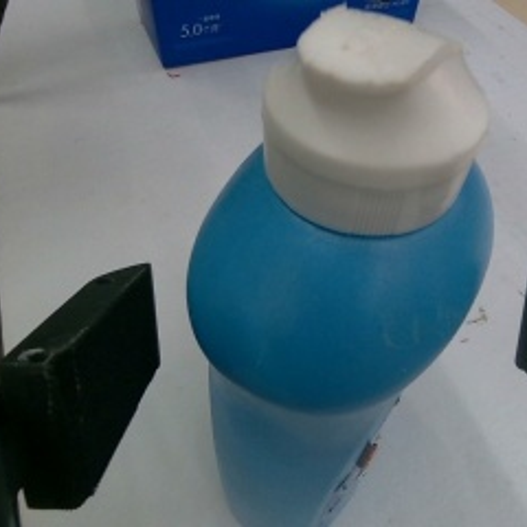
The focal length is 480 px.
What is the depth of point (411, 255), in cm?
7.1
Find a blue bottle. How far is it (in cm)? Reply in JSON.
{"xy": [339, 297], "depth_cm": 7.0}
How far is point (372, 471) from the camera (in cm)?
21.6
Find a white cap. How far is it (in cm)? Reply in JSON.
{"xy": [376, 113], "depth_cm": 5.7}
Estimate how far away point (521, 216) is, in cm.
31.7
